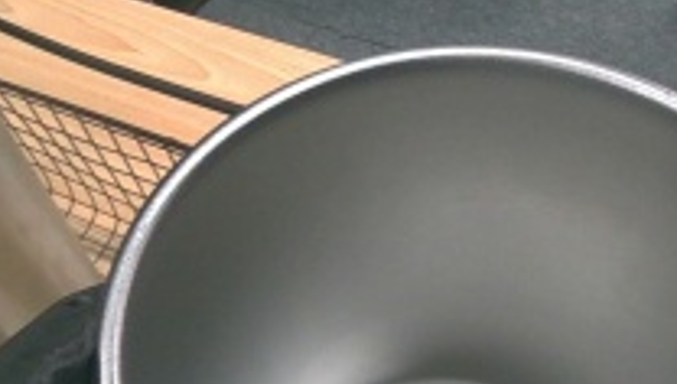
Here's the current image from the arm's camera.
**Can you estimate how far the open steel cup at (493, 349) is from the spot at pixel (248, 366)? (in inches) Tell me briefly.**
Roughly 1.7 in.

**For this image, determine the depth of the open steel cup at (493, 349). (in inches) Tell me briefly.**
4.5 in from the camera.

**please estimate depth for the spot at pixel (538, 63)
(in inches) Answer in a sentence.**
It's 3.6 in away.

